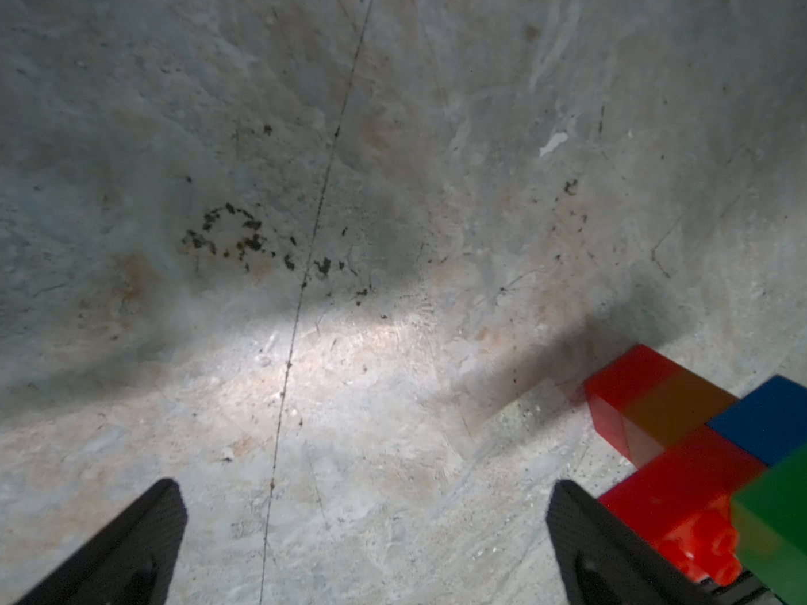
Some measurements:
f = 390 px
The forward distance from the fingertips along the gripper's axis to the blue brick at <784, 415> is 3.5cm.
